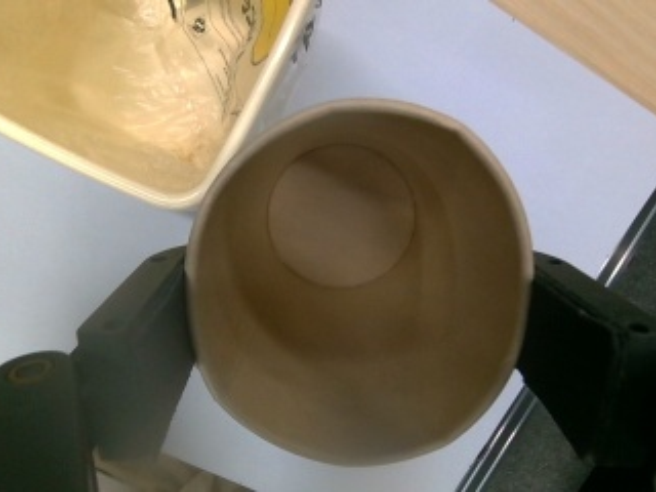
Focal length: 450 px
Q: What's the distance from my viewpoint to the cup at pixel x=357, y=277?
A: 17.8 centimetres
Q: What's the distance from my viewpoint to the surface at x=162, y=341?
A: 7.8 centimetres
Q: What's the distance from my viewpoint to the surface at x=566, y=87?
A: 39.7 centimetres
